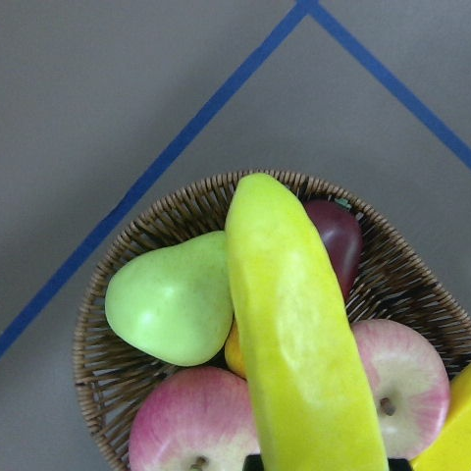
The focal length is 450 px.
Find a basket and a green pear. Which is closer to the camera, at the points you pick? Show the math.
Basket: pixel (395, 287), depth ≈ 30.2 cm
Green pear: pixel (168, 306), depth ≈ 24.8 cm
Comparison: 24.8 < 30.2
Closer to the camera: green pear
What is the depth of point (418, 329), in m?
0.31
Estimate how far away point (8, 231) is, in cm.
31.8
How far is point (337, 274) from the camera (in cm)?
25.8
